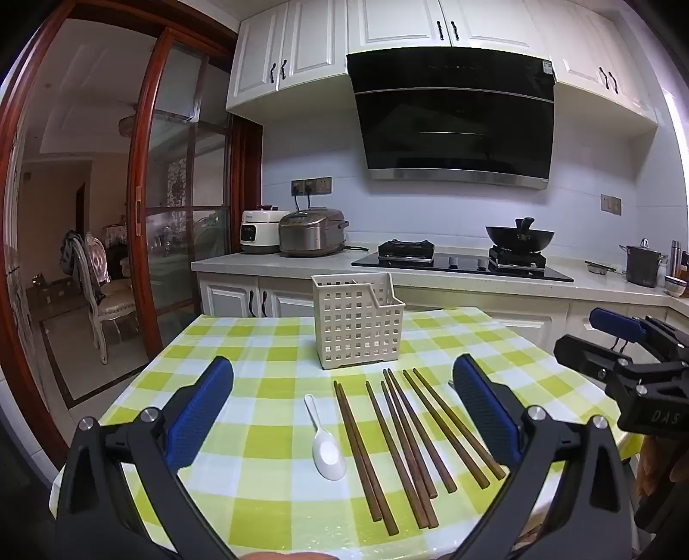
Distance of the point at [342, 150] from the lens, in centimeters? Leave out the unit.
134.7
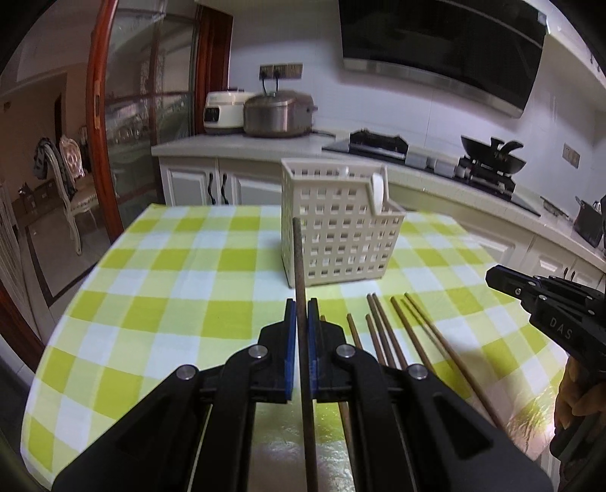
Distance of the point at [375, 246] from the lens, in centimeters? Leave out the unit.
29.5
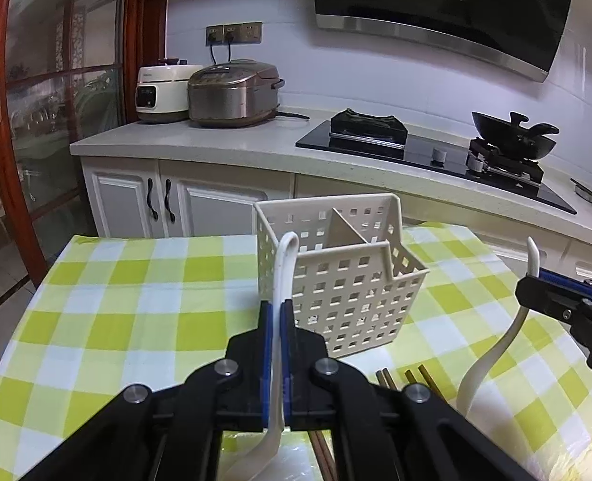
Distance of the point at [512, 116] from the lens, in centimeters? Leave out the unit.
66.7
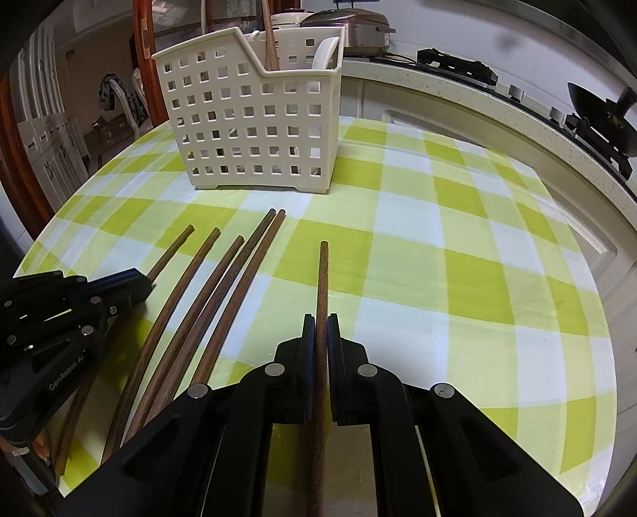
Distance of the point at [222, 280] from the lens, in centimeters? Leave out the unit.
14.8
